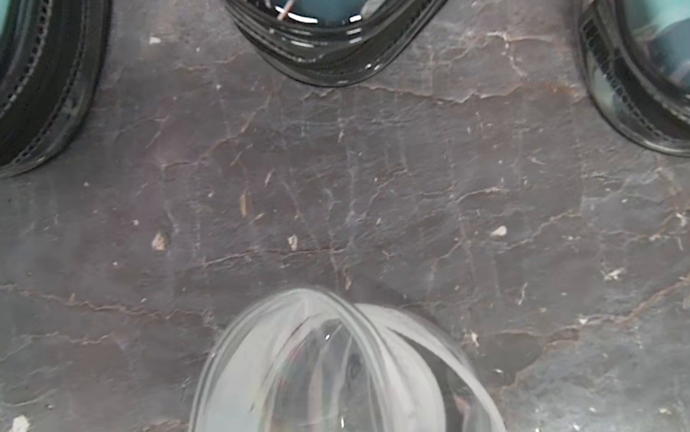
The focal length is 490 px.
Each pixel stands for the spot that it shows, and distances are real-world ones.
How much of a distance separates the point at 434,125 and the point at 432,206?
2.7 cm

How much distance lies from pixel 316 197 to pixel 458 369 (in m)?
0.073

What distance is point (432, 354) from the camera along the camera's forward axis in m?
0.159

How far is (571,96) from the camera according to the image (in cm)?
16.8

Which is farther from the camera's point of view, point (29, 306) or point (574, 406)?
point (29, 306)

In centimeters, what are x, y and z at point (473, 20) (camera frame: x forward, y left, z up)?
(17.4, -4.8, 6.7)

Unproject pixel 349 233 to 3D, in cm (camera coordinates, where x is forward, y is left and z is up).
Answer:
(17.1, -0.3, -0.5)

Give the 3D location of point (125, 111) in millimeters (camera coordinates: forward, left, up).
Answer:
(185, 78, 35)

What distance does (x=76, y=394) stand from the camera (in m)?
0.175

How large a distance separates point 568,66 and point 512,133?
0.031 metres

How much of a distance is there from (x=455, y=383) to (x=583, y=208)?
0.071 meters

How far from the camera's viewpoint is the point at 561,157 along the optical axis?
16.6 centimetres

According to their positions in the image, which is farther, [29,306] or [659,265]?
[29,306]

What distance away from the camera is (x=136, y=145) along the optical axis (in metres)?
0.183

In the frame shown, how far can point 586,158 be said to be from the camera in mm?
165

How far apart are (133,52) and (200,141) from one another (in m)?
0.041

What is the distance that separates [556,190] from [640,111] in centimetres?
3.5

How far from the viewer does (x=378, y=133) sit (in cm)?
17.4

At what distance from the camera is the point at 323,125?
17.6cm

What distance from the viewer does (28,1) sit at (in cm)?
15.6
